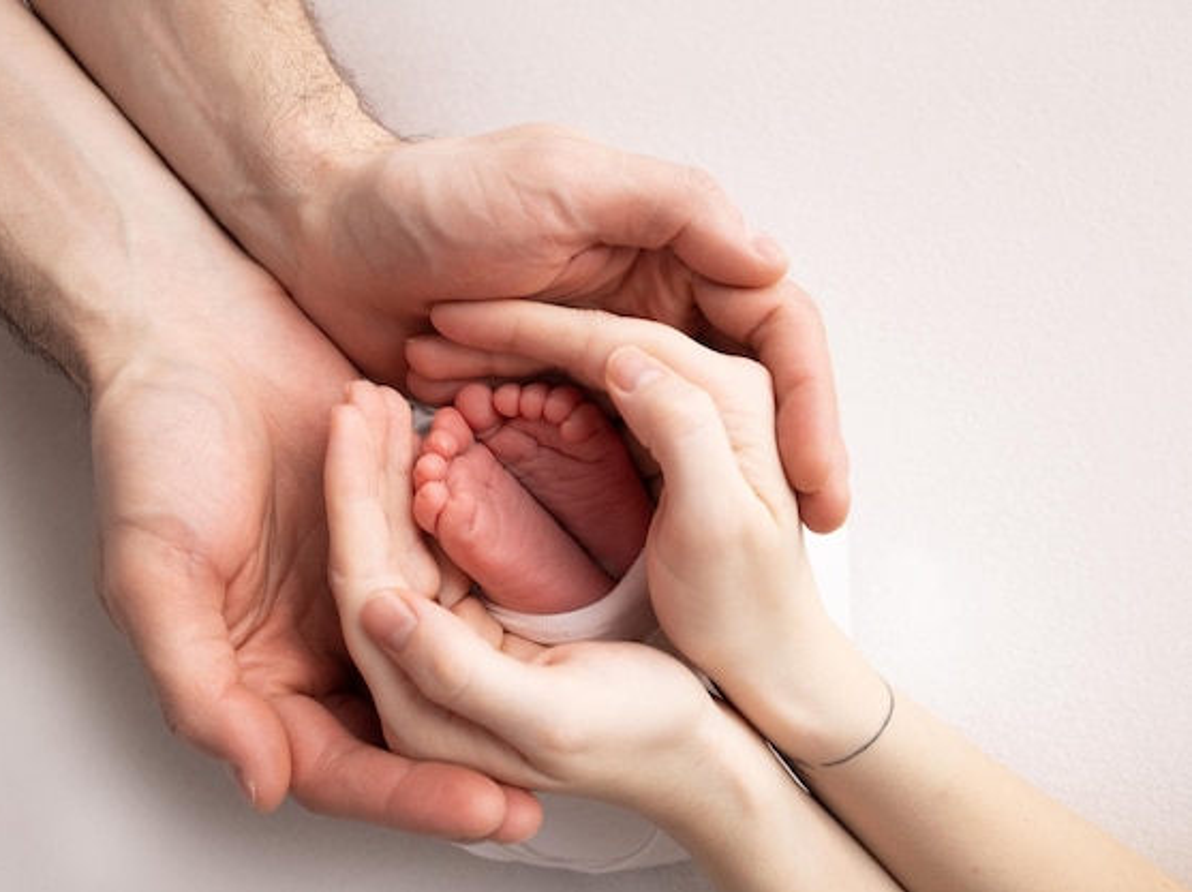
The spot at pixel (116, 302) — depth (centimetres)? Roughly is fine.
roughly 84 cm

The thin black bracelet at (878, 732) — depth (centimetres)? Roughly is fine.
roughly 78 cm

The spot at pixel (315, 585) — depth (centimetres)? Roughly is fine.
roughly 80 cm

The spot at pixel (422, 204) — depth (centimetres)? Roughly is fine.
roughly 79 cm

